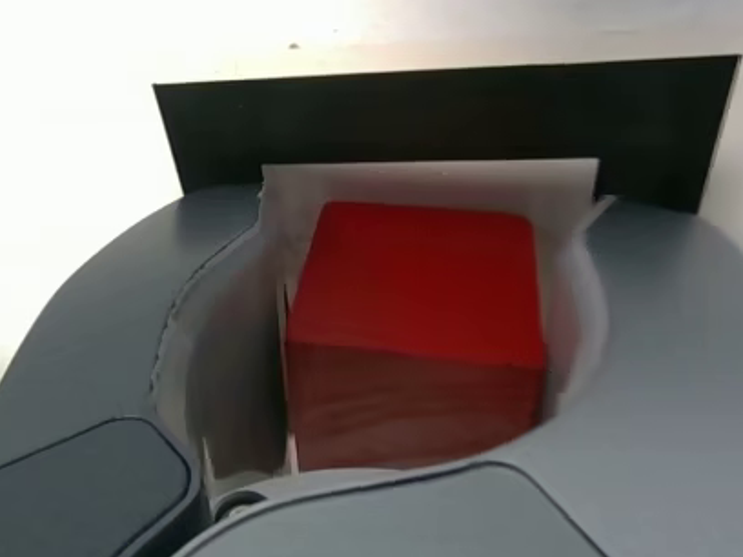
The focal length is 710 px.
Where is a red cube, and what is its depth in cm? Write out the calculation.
Location: (412, 332)
Edge pixels: (286, 336), (539, 331)
Span in the image = sqrt((539 - 286)^2 + (336 - 331)^2) = 253 px
Physical span: about 3.9 cm
Depth = focal length * physical span / span in the image = 710 * 3.9 / 253 = 10.9 cm
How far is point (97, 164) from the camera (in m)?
0.149
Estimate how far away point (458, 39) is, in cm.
11.6
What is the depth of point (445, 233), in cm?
12.9
